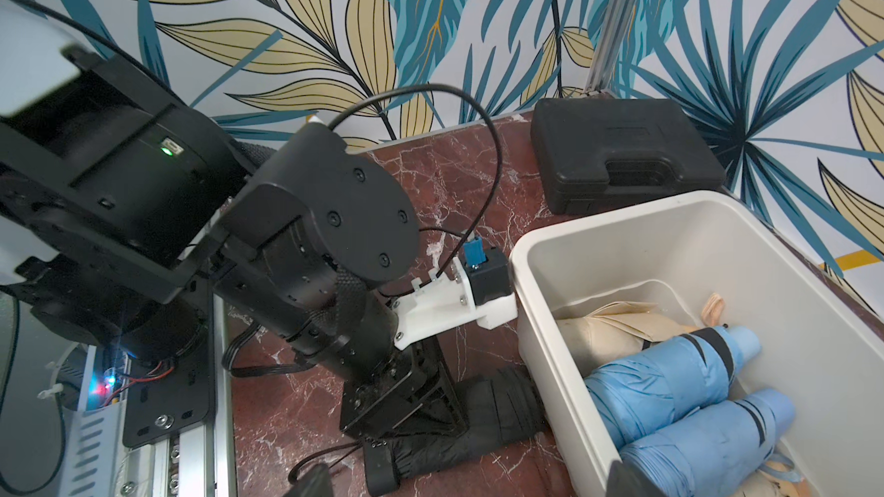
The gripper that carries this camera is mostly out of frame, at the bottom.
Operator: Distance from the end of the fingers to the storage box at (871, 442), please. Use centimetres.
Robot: 31.1 centimetres
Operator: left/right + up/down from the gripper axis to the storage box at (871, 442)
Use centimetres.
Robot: 27.4 centimetres right, 10.5 centimetres down
